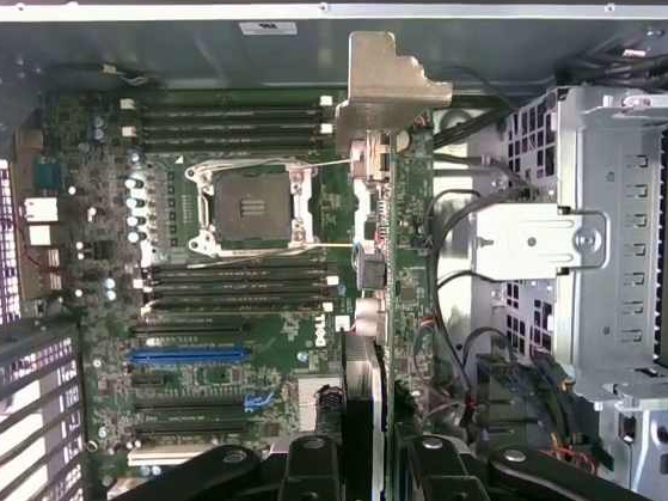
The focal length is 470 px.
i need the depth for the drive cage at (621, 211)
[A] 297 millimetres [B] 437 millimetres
[A]
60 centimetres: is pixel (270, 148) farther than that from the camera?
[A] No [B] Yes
[A]
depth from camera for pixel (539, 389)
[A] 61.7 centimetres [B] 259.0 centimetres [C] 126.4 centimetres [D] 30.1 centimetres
[D]
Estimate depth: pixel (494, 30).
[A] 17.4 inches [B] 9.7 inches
[B]
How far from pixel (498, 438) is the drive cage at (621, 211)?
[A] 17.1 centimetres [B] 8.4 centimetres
[A]
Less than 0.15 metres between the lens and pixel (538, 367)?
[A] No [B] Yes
[A]
